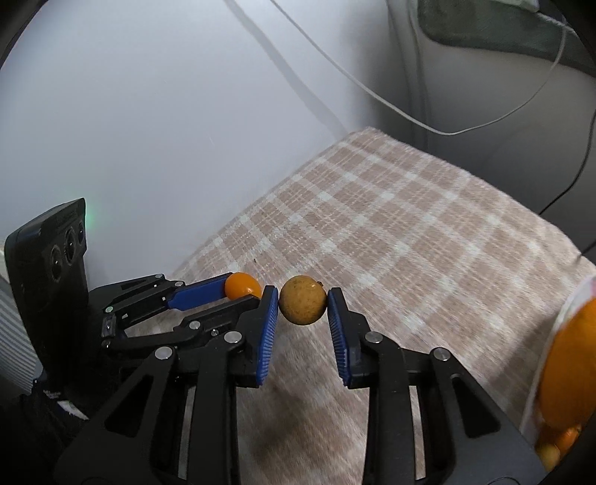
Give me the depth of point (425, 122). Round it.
13in

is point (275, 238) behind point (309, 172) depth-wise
no

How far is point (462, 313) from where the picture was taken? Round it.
5in

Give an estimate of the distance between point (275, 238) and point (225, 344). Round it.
6in

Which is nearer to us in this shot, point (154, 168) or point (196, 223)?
point (154, 168)

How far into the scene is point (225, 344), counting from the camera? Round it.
3in

